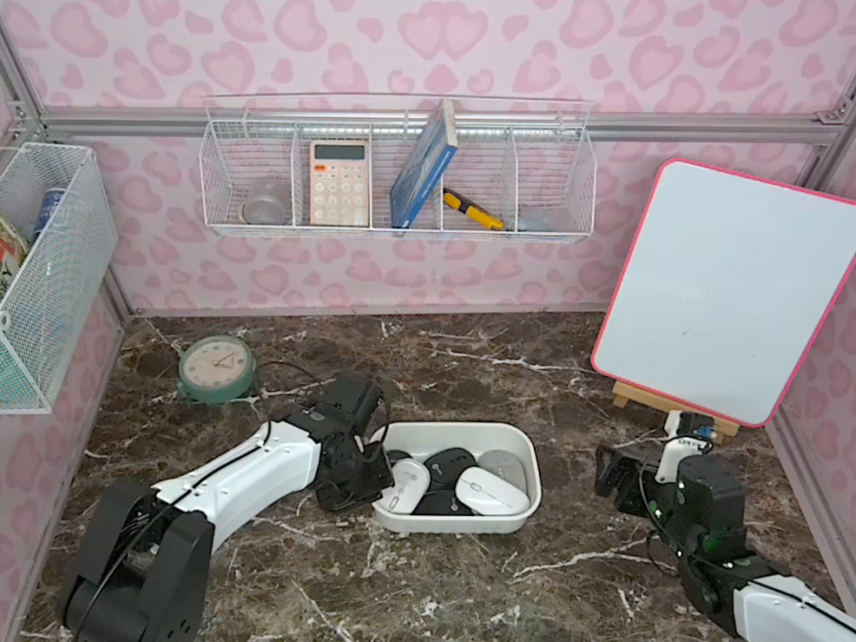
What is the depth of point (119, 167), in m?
1.045
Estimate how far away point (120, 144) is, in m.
1.019
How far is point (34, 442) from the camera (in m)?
1.000
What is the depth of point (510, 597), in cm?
88.8
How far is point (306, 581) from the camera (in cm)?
90.5
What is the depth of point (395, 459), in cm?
97.8
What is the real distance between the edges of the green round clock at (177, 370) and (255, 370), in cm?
13.4
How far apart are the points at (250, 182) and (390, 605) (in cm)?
65.7
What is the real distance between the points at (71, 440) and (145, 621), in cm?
72.7
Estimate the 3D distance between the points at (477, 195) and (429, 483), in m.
0.475
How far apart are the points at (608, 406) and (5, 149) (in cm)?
98.3
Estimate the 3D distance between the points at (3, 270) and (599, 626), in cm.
89.7
